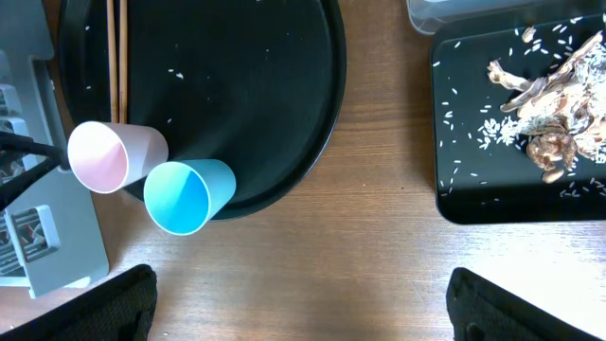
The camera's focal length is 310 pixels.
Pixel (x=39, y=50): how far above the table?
Its height is 2.1 centimeters.
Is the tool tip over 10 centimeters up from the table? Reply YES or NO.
YES
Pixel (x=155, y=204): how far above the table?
It's 8.1 centimeters up.
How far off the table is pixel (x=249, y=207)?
It's 1.5 centimeters up.
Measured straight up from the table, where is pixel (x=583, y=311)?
Its height is 0.0 centimeters.
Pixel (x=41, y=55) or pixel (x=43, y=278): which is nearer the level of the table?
Pixel (x=41, y=55) is lower.
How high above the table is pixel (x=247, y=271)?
Its height is 0.0 centimeters.
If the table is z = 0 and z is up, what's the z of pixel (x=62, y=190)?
Its height is 3.9 centimeters.
